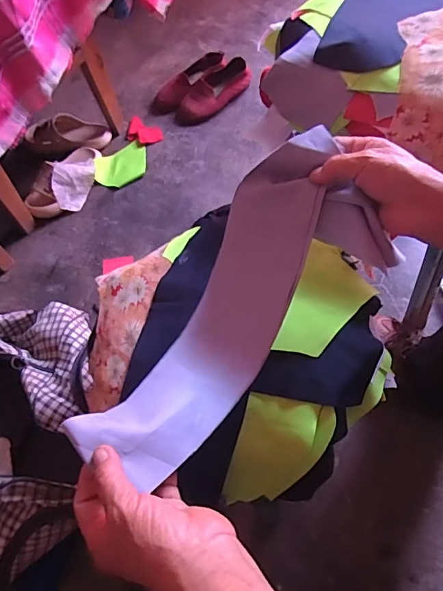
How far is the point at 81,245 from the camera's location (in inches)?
38.33

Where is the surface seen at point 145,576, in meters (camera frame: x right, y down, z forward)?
(-0.046, 0.169, 0.271)

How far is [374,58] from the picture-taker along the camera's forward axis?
47.3cm

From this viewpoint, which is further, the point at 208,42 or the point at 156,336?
the point at 208,42

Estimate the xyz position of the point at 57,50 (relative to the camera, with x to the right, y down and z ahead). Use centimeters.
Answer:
(-26.8, -40.1, 73.4)

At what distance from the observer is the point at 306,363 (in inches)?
18.43

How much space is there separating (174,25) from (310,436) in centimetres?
133.4

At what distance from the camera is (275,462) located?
0.467 metres

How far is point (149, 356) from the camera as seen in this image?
48.7cm

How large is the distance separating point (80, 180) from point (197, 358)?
0.730m

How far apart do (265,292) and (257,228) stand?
2.50 inches

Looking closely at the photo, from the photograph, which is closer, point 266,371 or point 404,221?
point 404,221

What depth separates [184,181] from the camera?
3.406 feet

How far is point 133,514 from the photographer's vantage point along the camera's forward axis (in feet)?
0.898

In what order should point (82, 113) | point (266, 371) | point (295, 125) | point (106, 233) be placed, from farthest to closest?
point (82, 113) → point (106, 233) → point (295, 125) → point (266, 371)

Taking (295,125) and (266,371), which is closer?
(266,371)

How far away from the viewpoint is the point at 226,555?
270 millimetres

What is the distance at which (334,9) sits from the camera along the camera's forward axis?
1.684ft

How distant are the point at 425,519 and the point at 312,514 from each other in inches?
6.52

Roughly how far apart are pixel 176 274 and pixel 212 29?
3.581ft

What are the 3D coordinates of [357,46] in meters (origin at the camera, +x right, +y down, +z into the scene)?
(0.145, -0.265, 0.477)

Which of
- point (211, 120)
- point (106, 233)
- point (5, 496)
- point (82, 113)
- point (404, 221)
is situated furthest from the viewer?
point (82, 113)

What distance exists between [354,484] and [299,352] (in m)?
0.332
